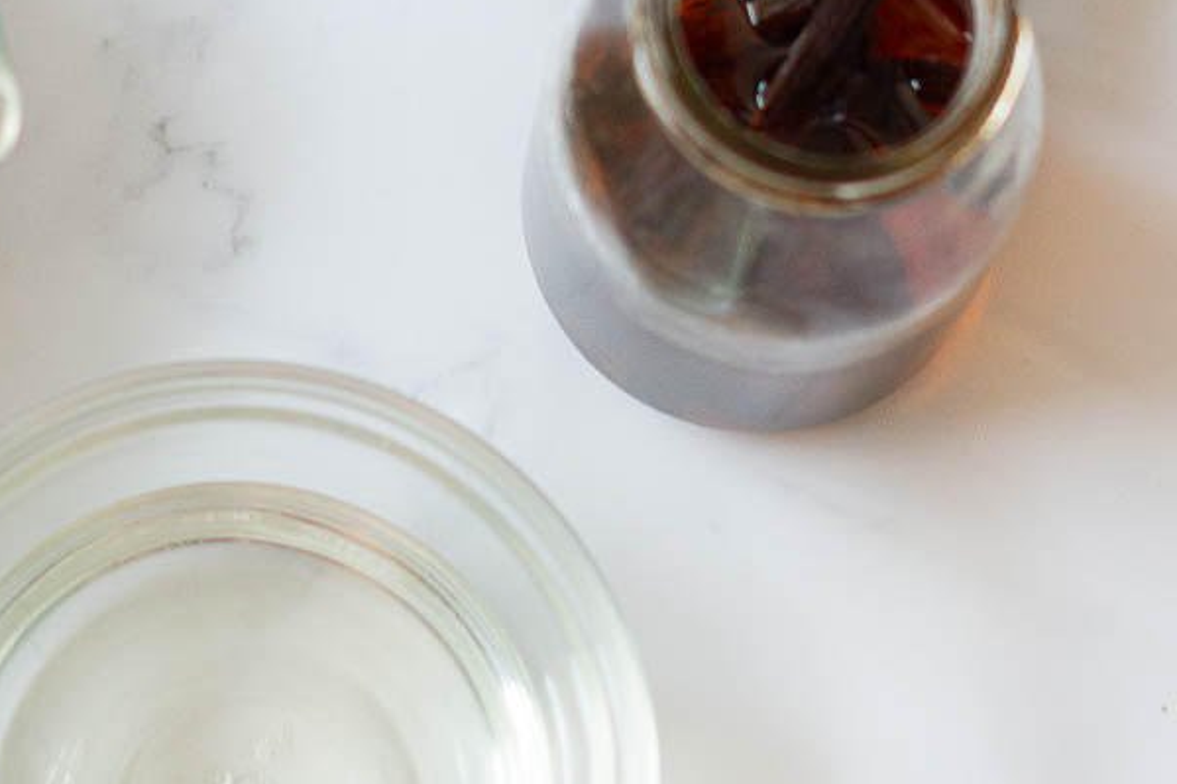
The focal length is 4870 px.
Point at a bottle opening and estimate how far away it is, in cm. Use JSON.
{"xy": [824, 16], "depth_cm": 63.8}
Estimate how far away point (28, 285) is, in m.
0.71
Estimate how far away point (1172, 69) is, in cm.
72.8
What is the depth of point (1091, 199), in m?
0.72
